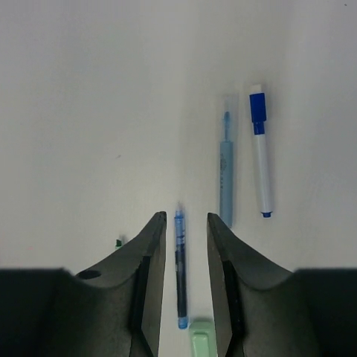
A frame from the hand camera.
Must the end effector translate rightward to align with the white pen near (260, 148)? Yes.
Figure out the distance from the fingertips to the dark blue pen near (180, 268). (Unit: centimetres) Measured at the fingertips, my distance to the dark blue pen near (180, 268) is 13.7 cm.
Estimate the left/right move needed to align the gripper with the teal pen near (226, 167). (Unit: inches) The arm's lateral step to align the jaws with the teal pen near (226, 167) is 1.3 in right.
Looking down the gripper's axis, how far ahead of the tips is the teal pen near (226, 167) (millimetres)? Projected onto the approach axis, the distance from the fingertips to the teal pen near (226, 167) comes to 89 mm.
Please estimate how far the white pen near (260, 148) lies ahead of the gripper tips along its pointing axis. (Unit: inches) Along the gripper's pointing direction, the white pen near (260, 148) lies ahead of the fingertips by 3.8 in.
